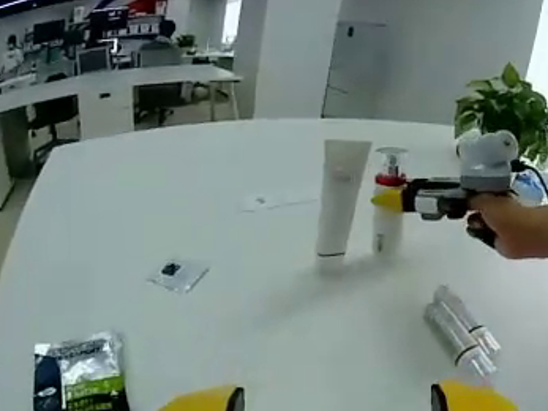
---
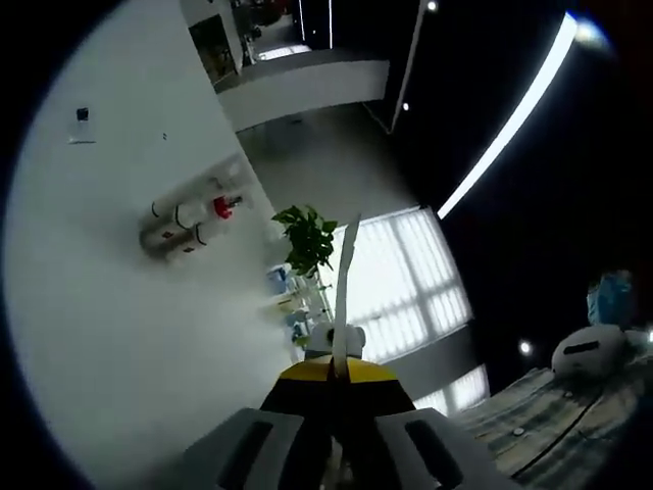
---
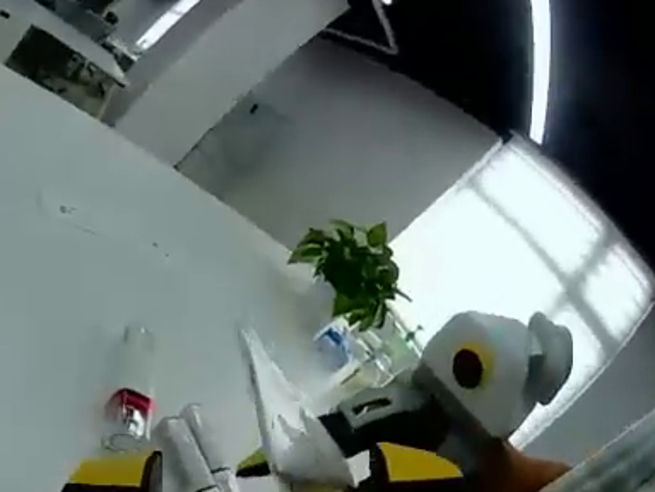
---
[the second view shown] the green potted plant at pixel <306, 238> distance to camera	104.1 cm
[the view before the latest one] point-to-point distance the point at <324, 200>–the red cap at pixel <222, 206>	250.0 cm
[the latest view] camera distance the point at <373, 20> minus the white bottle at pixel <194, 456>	260.6 cm
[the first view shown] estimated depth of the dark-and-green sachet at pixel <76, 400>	24.3 cm
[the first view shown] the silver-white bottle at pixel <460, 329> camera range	32.0 cm
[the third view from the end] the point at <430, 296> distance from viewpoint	41.0 cm
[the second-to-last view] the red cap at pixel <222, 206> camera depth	27.0 cm
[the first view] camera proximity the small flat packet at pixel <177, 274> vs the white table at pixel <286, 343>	the white table
